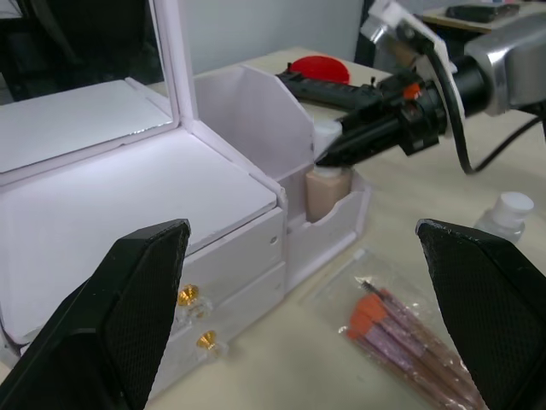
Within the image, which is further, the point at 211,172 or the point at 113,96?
the point at 113,96

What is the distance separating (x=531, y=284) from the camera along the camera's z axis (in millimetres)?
62

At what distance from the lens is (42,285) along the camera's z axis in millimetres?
161

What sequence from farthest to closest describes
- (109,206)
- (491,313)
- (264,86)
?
(264,86)
(109,206)
(491,313)

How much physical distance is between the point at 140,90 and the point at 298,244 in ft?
0.66

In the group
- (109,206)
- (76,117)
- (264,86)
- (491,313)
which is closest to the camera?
(491,313)

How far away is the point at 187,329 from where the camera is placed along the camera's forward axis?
209 mm

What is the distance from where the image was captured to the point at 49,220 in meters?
0.20

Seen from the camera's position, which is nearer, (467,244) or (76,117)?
(467,244)

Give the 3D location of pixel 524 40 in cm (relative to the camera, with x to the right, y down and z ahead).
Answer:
(17.9, -11.5, 23.5)

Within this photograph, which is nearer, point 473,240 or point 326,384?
point 473,240

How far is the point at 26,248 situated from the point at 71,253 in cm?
2.6

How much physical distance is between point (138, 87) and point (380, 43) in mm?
215

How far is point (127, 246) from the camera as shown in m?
0.07

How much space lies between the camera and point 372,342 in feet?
0.86

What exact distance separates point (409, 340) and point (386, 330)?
18 millimetres

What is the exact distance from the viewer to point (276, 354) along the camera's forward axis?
0.26m

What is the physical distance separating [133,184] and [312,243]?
152mm

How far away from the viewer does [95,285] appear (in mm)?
63

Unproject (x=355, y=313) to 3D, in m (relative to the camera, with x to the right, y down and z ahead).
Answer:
(0.069, 0.093, 0.280)

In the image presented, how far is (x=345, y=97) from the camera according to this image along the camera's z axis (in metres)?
0.56

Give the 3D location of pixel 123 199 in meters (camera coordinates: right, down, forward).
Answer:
(-0.096, -0.002, 0.215)

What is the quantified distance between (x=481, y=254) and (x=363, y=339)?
220 mm
